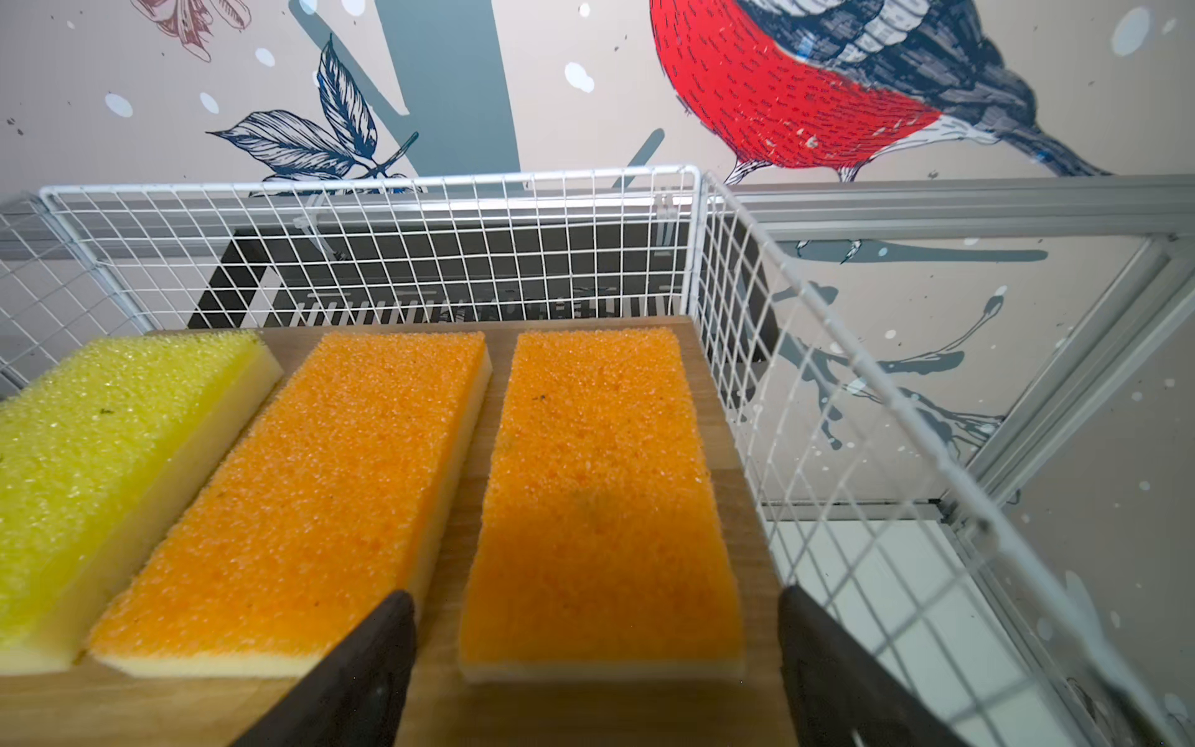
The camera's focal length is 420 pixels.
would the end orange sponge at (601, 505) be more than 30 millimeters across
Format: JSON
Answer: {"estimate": true}
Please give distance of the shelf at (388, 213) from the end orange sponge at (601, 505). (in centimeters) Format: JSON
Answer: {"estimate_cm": 30.7}
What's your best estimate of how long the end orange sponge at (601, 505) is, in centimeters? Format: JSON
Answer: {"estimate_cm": 11.5}
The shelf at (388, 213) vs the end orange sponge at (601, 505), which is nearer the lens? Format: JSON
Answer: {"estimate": "end orange sponge"}
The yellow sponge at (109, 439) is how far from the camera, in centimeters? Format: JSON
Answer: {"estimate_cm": 13.8}
